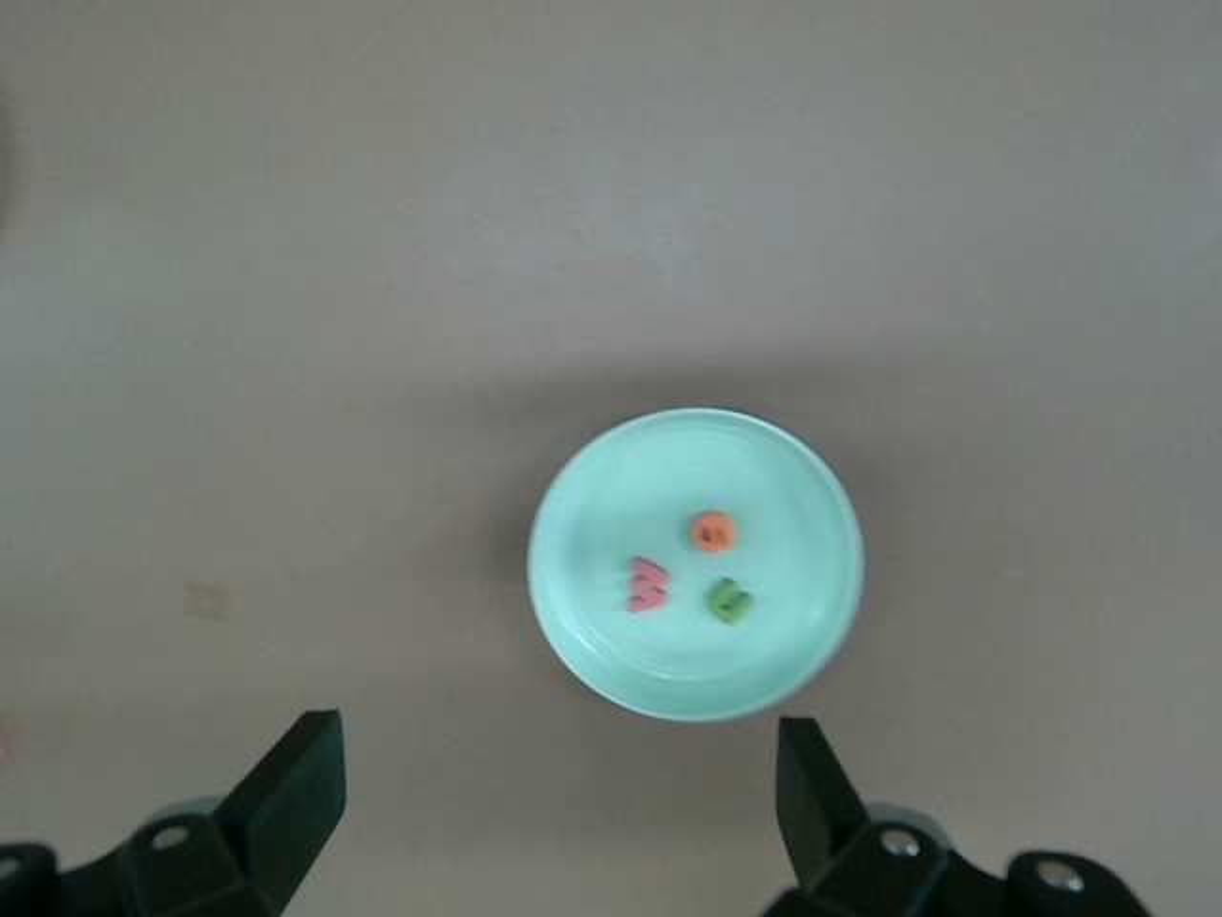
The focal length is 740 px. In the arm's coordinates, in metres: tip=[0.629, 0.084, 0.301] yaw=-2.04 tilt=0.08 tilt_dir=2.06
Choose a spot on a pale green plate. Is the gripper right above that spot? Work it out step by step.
Pale green plate: pixel (785, 509)
Going straight down, the gripper lands at: (615, 471)
Offset right in the image: about 0.104 m
Offset up in the image: about -0.024 m
Image right, in the arm's axes = (cos(yaw), sin(yaw)) = (cos(-2.04), sin(-2.04)) = (-0.452, -0.892)
Image up, in the arm's axes = (-sin(yaw), cos(yaw)) = (0.892, -0.452)
Move = offset right * image right + offset up * image up = 0.104 * (-0.452, -0.892) + (-0.024) * (0.892, -0.452) = (-0.068, -0.082) m
Goal = tip + move = (0.629, 0.084) + (-0.068, -0.082) = (0.561, 0.002) m
Length of the move = sqrt((-0.068)^2 + (-0.082)^2) = 0.107 m
Lined up (within 0.02 m)? 0.107 >= 0.02, so no
